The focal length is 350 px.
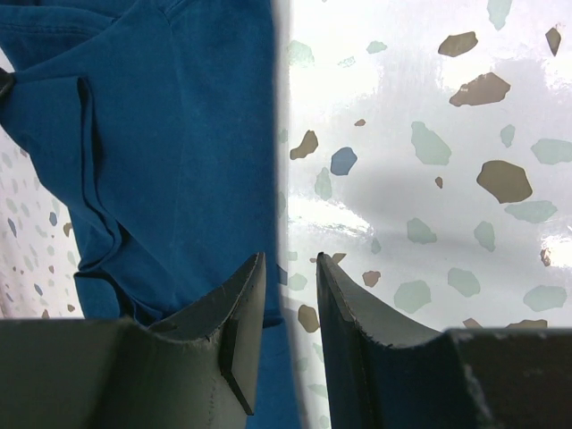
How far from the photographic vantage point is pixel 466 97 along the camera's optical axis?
0.14 m

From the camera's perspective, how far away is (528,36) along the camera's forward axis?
0.418ft

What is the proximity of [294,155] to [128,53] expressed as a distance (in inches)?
4.55

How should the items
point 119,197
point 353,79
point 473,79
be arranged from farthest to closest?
point 119,197
point 353,79
point 473,79

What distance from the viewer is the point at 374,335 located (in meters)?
0.07

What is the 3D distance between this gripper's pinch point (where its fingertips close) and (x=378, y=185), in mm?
59

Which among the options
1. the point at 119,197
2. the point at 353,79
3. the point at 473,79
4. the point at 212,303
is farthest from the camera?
the point at 119,197

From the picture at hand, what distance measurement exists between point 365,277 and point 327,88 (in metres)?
0.10

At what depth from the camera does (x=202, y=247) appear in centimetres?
21.9

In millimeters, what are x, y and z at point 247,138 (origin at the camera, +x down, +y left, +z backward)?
(-44, 25, -187)

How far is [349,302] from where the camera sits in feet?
0.30

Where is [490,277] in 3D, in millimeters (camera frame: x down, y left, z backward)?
(26, -89, -158)

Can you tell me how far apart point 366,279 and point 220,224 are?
9.0 centimetres

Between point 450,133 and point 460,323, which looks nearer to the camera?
point 450,133

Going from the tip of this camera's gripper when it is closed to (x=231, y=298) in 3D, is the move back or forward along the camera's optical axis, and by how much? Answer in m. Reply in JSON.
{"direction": "back", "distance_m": 0.055}

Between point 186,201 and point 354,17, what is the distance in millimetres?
137

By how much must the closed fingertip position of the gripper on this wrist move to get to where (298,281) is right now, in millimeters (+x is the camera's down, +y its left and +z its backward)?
(18, -5, -61)

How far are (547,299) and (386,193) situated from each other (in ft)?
0.27

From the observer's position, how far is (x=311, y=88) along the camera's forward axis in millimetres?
172

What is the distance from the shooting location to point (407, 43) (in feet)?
0.48

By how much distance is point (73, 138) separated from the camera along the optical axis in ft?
0.74

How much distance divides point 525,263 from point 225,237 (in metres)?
0.15

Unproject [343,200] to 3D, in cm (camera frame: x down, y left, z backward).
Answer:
(-1.0, -2.6, -18.1)

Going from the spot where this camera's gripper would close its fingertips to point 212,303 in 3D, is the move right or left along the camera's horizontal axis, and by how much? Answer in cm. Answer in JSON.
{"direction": "left", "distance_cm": 2.0}

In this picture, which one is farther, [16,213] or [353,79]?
[16,213]

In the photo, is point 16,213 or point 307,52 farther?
point 16,213

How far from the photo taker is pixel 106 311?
28.5 cm
